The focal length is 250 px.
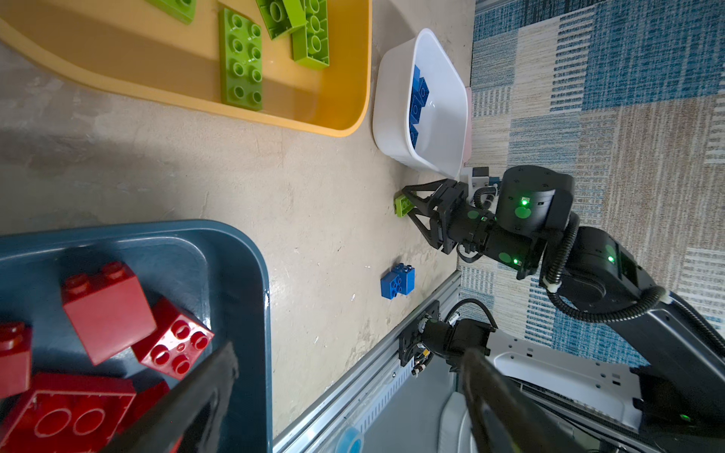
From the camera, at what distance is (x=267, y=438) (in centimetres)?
19.5

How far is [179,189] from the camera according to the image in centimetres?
18.9

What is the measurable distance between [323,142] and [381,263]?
209 mm

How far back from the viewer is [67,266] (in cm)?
14.8

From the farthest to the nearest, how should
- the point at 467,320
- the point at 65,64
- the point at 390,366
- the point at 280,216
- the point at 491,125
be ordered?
the point at 491,125, the point at 467,320, the point at 390,366, the point at 280,216, the point at 65,64

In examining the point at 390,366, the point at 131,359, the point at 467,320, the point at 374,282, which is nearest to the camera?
the point at 131,359

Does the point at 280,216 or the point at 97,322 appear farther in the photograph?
the point at 280,216

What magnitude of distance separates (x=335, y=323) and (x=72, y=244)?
0.914 ft

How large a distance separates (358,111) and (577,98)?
65.7 cm

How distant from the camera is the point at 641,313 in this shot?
0.258 m

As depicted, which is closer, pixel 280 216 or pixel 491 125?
pixel 280 216

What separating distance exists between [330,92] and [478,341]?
1.572 ft

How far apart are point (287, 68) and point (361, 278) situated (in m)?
0.265

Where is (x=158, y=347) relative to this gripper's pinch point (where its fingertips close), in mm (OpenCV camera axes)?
(-119, 23, 59)

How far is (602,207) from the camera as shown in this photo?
1.920 ft

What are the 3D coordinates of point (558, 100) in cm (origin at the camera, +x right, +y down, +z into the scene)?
(50.6, -27.6, 61.9)

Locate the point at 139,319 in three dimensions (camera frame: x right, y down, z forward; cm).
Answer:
(-12.8, 5.6, 15.2)

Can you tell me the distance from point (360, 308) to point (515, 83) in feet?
2.269

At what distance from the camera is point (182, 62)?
0.588ft

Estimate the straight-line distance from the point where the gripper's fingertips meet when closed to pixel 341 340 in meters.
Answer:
0.279

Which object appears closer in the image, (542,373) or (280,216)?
(280,216)

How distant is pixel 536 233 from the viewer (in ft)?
0.955

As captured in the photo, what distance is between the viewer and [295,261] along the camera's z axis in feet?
0.907

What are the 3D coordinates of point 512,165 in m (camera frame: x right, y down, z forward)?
(0.438, -0.142, 0.690)

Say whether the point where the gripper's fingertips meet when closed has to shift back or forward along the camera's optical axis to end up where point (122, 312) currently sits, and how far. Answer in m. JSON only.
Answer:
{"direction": "forward", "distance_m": 0.050}

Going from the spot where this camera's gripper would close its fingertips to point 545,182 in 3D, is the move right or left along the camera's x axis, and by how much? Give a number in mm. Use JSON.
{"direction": "right", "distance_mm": 211}

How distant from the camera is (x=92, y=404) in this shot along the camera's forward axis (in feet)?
0.481
